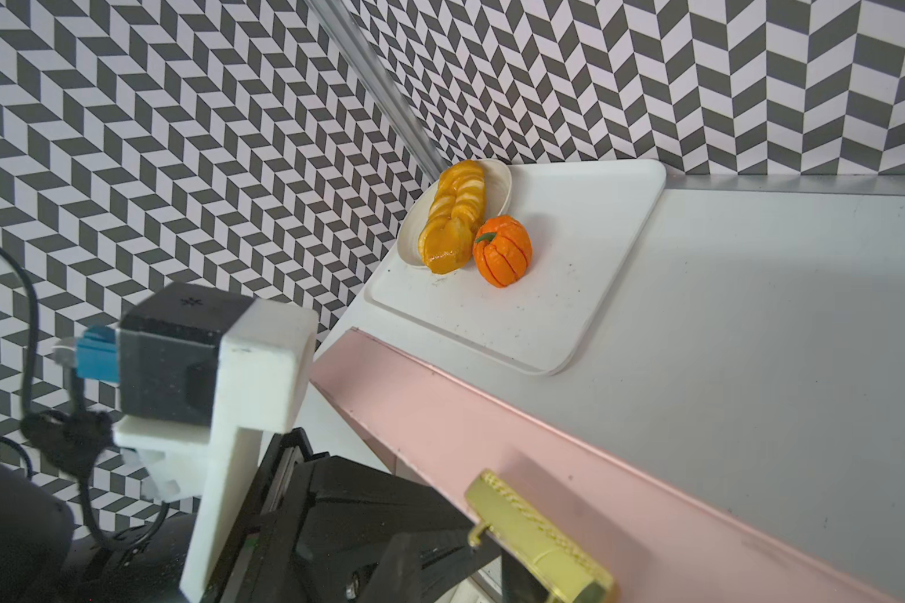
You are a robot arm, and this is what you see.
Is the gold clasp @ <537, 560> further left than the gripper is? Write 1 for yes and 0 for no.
0
